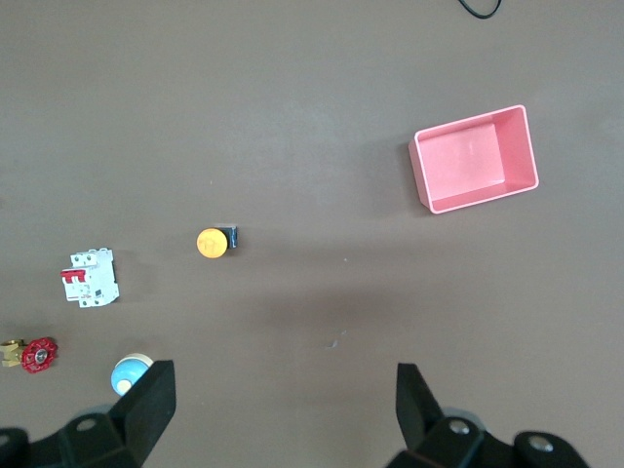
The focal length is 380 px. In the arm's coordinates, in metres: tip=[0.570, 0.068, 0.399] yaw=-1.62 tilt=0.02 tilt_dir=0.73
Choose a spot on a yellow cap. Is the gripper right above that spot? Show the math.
Yellow cap: pixel (211, 239)
Where the gripper would land: (308, 248)
Error right in the image ~ -0.124 m
Error up in the image ~ 0.023 m
Image right, in the arm's axes = (cos(yaw), sin(yaw)) = (cos(-1.62), sin(-1.62)) = (-0.049, -0.999)
Image up, in the arm's axes = (-sin(yaw), cos(yaw)) = (0.999, -0.049)
Move = error right * image right + error up * image up = -0.124 * (-0.049, -0.999) + 0.023 * (0.999, -0.049) = (0.029, 0.123) m
Goal = tip + move = (0.570, 0.068) + (0.029, 0.123) = (0.599, 0.191) m
Length of the move = sqrt(0.029**2 + 0.123**2) = 0.126 m
Lined up (within 0.02 m)? 0.126 >= 0.02, so no
